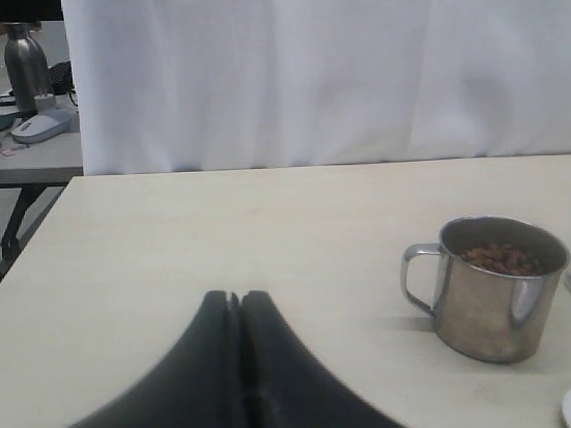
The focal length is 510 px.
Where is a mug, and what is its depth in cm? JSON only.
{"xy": [489, 315], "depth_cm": 35.3}
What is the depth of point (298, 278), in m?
0.47
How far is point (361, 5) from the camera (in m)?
0.59
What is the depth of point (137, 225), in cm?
58.1
